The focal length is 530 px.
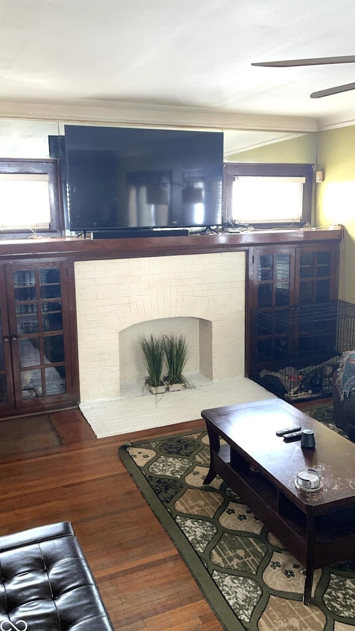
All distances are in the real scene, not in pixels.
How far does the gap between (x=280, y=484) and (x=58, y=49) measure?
8.11 ft

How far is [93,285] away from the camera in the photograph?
175 inches

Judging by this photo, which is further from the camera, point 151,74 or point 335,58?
point 151,74

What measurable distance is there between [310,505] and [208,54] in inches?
94.3

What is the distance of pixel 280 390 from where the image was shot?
4.75 m

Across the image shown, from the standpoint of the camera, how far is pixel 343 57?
2.00 meters

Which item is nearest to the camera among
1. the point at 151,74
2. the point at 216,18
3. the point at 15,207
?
the point at 216,18

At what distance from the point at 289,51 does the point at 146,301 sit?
7.77ft

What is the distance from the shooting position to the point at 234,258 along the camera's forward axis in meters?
4.94

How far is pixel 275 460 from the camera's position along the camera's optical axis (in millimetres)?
2639

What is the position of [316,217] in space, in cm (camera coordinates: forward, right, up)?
(571, 150, 106)

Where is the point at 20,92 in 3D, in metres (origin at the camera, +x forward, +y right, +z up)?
(3.83, -1.13, 1.61)

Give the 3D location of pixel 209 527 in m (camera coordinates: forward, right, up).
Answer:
(2.84, 0.17, -1.12)

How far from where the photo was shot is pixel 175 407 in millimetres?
4472

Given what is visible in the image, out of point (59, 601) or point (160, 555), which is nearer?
point (59, 601)

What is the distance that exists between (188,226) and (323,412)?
1.97 meters

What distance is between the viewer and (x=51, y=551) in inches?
80.0

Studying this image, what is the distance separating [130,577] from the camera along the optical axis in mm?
2488

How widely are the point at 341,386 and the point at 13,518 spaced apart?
7.70ft

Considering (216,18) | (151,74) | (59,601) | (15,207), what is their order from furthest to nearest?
(15,207)
(151,74)
(216,18)
(59,601)

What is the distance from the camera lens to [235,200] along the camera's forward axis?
5.27 metres

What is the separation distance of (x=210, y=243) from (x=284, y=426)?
2.15 metres
